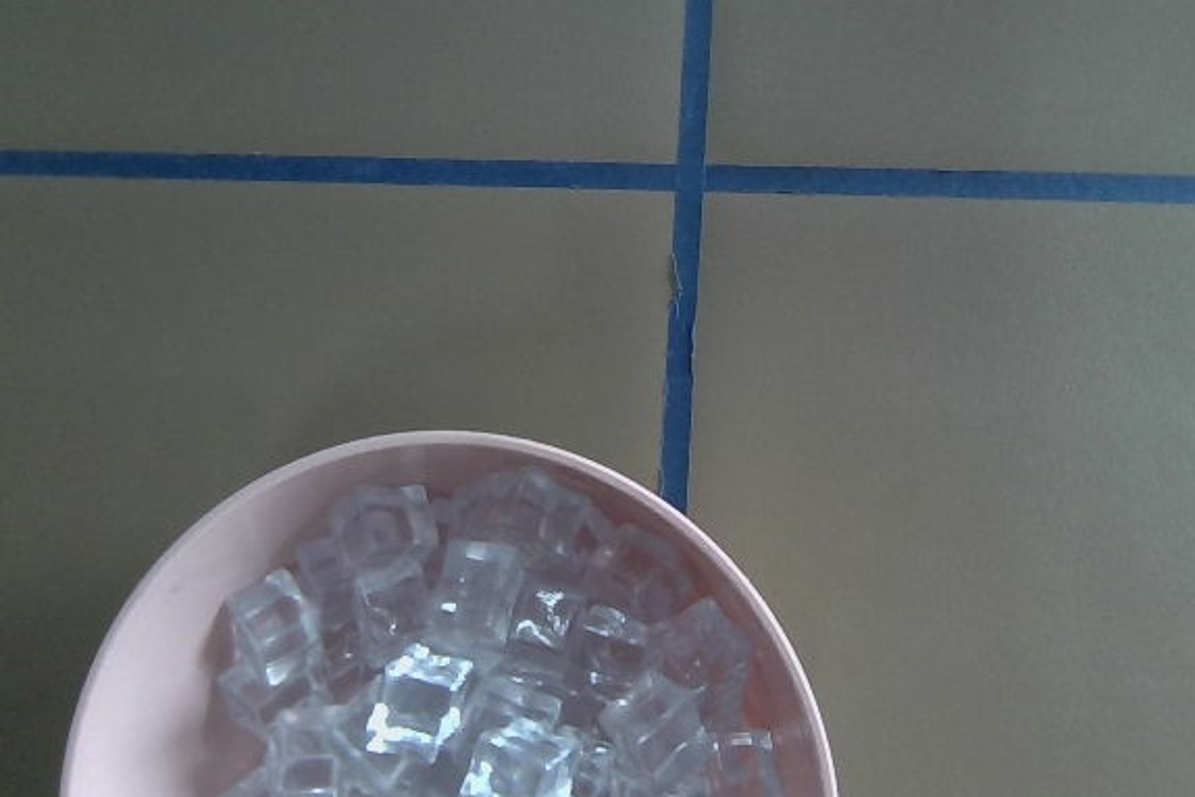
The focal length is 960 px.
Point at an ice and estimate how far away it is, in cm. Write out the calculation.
Location: (275, 621)
Edges: (250, 586), (300, 671)
Apparent span = √((300 - 250)² + (671 - 586)²) = 99 px
Real span ≈ 3.0 cm
Distance from the camera = focal length · real span / apparent span = 960 · 3.0 / 99 = 29.1 cm
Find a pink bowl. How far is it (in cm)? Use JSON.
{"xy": [155, 750], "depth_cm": 28.0}
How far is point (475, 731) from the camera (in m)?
0.26
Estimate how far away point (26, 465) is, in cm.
36.4
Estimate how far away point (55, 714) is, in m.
0.35
